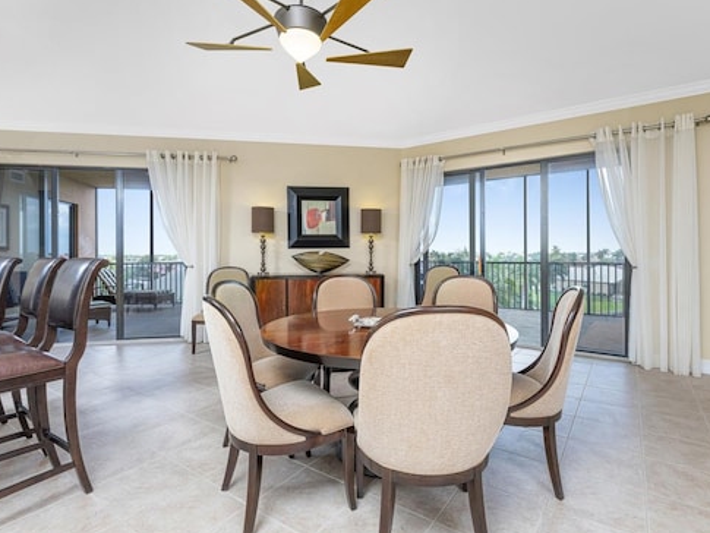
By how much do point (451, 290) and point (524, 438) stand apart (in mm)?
1045

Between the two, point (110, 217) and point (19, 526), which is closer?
point (19, 526)

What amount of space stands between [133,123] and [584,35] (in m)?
4.53

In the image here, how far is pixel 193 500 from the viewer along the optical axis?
186 centimetres

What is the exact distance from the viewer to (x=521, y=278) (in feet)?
16.0

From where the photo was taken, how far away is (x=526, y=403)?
1699 millimetres

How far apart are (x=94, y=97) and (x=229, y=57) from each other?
1.67 metres

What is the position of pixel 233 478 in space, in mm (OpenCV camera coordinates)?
(-593, 1043, 2043)

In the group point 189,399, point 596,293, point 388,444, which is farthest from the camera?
point 596,293

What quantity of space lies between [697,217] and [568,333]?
2.79m

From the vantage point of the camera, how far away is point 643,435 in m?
2.32

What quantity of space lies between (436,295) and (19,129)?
4.92m

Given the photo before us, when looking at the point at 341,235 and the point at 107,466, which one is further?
the point at 341,235

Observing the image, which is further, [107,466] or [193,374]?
[193,374]

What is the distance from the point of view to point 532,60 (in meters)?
2.98

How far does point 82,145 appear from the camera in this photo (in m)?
4.70

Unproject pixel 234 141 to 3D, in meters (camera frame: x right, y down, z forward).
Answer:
(-1.46, -1.55, 4.96)

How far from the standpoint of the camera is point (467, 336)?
3.81ft

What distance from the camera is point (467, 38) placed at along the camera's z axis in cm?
270

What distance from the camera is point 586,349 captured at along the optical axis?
4.16 m

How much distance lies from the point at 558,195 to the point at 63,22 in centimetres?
446

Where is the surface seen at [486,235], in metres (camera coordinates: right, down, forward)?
(1.60, -0.39, 4.73)

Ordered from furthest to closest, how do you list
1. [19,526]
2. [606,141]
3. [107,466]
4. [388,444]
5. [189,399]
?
1. [606,141]
2. [189,399]
3. [107,466]
4. [19,526]
5. [388,444]
